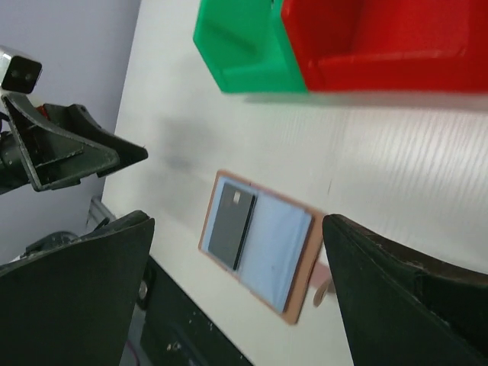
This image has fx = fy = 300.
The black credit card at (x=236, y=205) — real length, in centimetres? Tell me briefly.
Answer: The span of the black credit card at (x=236, y=205) along its longest direction is 8.4 centimetres.
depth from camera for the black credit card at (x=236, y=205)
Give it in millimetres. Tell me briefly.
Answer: From the lens, the black credit card at (x=236, y=205) is about 326 millimetres away.
